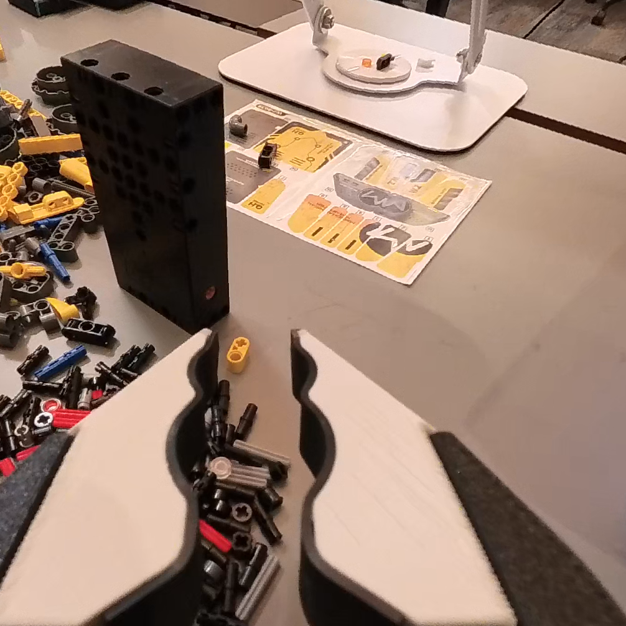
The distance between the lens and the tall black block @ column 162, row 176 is 0.183 meters.
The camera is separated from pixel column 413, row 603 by 0.062 meters.
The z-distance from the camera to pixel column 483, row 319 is 0.265 meters.
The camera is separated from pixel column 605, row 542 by 0.184 meters.
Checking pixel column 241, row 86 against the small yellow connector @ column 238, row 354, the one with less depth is the small yellow connector @ column 238, row 354.
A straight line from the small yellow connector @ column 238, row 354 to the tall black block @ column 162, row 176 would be 0.079 meters long.
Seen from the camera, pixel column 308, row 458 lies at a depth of 0.111 meters.
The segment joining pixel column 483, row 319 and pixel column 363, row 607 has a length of 0.218 meters.
